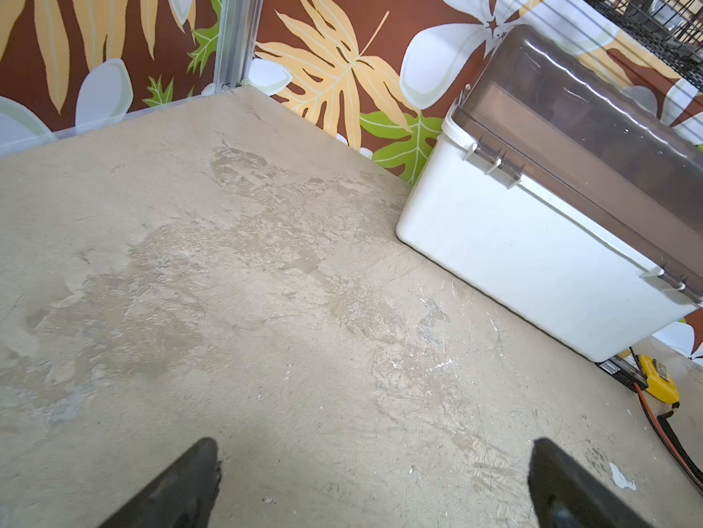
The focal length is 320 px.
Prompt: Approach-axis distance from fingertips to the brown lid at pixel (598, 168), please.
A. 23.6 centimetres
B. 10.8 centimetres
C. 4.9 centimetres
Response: A. 23.6 centimetres

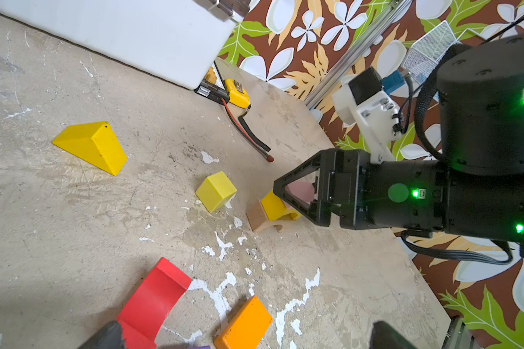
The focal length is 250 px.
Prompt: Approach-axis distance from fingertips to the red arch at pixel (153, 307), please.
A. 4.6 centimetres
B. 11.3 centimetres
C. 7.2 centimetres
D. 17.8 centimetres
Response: C. 7.2 centimetres

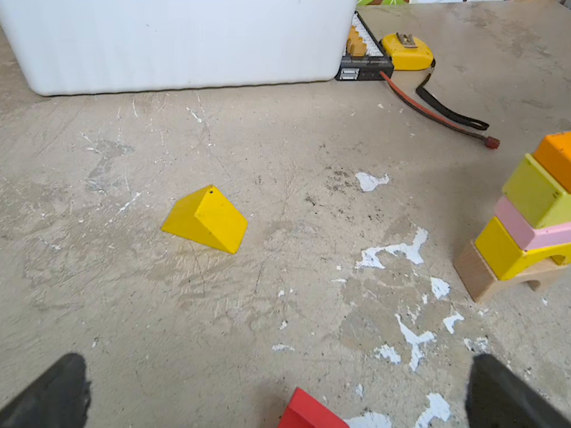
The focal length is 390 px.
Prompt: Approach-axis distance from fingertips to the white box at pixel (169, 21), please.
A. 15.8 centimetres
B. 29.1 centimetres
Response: B. 29.1 centimetres

